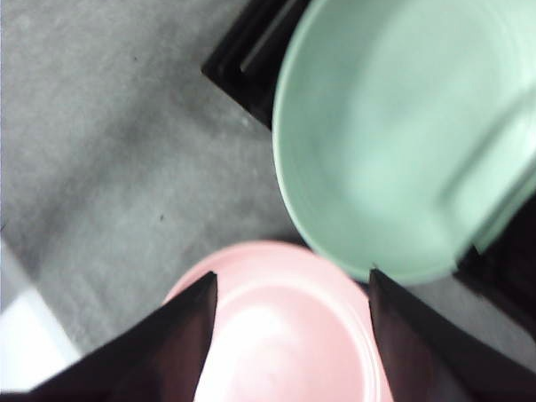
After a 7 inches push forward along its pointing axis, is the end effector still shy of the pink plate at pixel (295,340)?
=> No
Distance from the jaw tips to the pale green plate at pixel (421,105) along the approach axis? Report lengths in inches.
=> 6.1
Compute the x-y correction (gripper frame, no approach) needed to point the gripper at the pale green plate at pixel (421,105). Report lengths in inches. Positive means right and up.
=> (+3.3, +1.1)
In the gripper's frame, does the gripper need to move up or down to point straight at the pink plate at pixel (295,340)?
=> down
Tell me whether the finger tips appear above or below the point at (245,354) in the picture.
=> Above
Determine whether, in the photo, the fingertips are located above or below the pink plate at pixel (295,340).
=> Above
